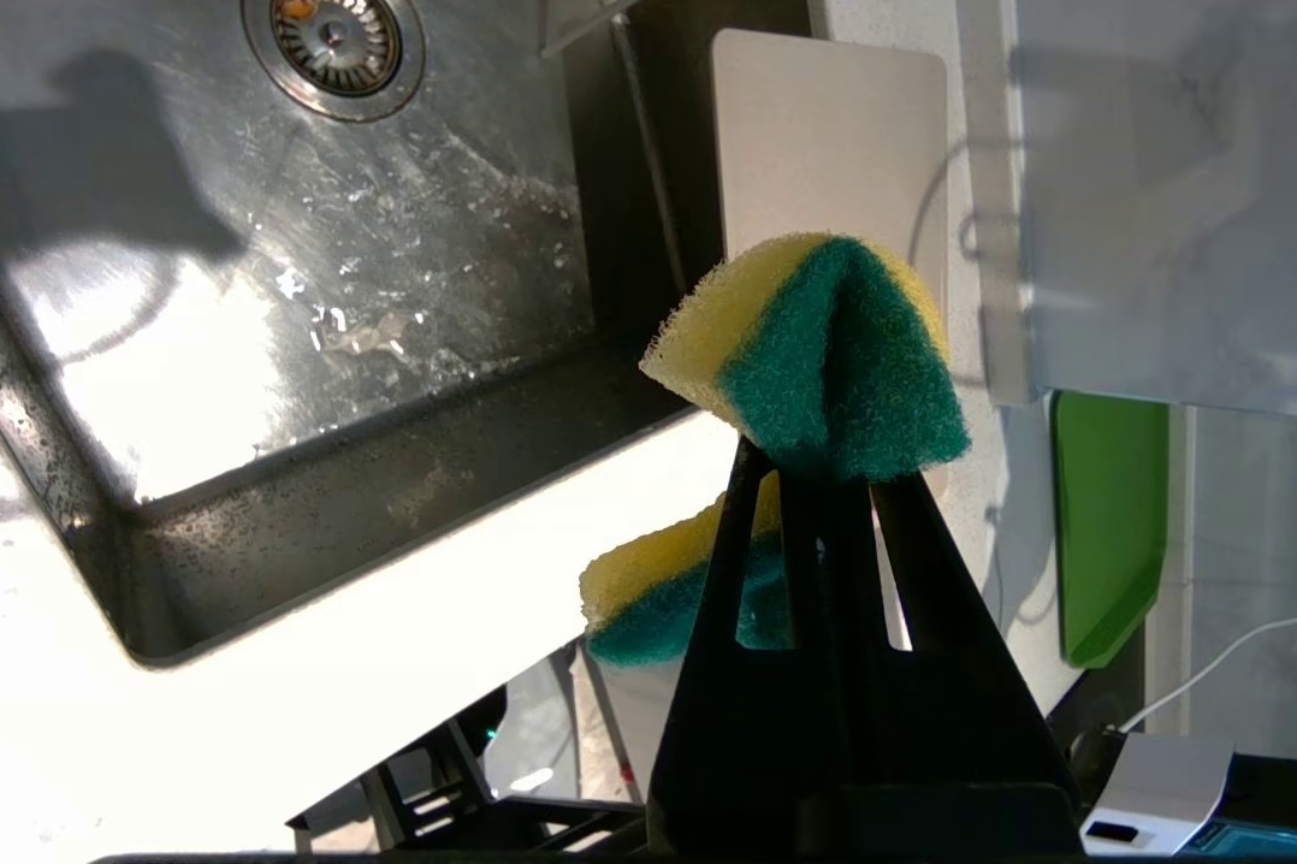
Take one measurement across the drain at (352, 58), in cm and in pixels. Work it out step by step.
Real size ≈ 10.6 cm
Opposite edges: (258, 58), (422, 58)
Size in pixels = 422 - 258 = 164 px
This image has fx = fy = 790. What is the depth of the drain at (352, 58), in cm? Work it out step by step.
Depth = focal length × real size / size in pixels = 790 × 10.6 / 164 = 51.1 cm
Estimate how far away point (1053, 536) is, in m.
0.895
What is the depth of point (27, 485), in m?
0.303
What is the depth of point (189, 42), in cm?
48.1
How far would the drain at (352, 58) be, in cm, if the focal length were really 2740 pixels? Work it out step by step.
Depth = focal length × real size / size in pixels = 2740 × 10.6 / 164 = 177.1 cm
